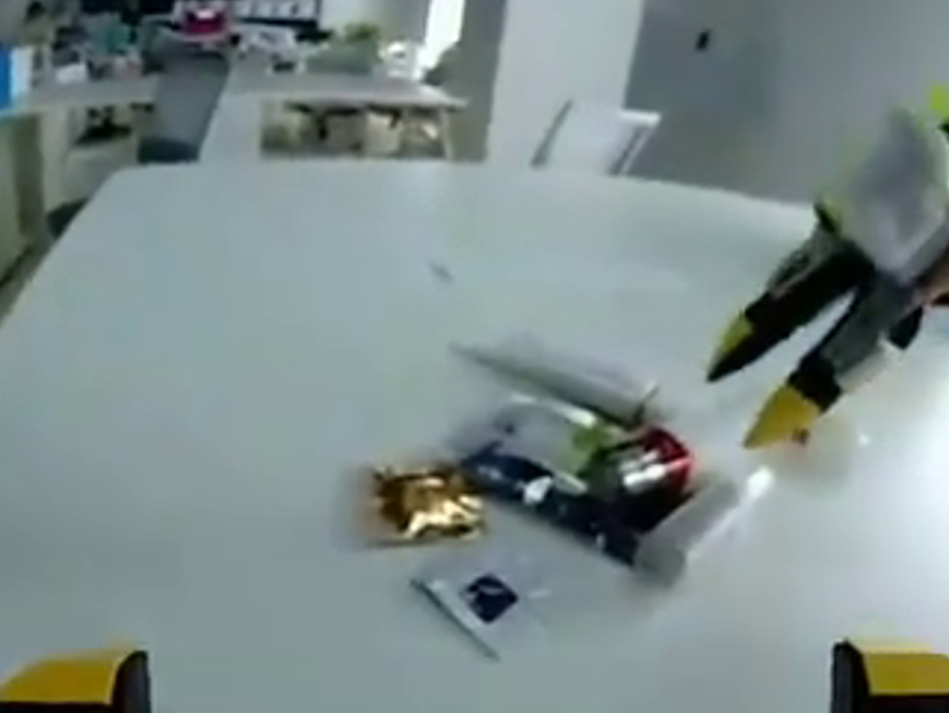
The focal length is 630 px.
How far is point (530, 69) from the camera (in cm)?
258.0
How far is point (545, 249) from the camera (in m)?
0.76
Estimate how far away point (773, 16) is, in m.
2.37
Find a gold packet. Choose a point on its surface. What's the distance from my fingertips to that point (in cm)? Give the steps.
Where the fingertips would meet: pixel (459, 628), depth ≈ 12.4 cm
Gold packet: pixel (421, 504), depth ≈ 34.0 cm
Ahead = object depth - fingertip depth = 34.0 - 12.4 = 21.6 cm
Right of the fingertips ≈ -2.5 cm
Down from the fingertips ≈ 1.4 cm
Straight-line distance = sqrt(ahead^2 + right^2 + down^2) = sqrt(21.6^2 + (-2.5)^2 + 1.4^2) = 21.8 cm
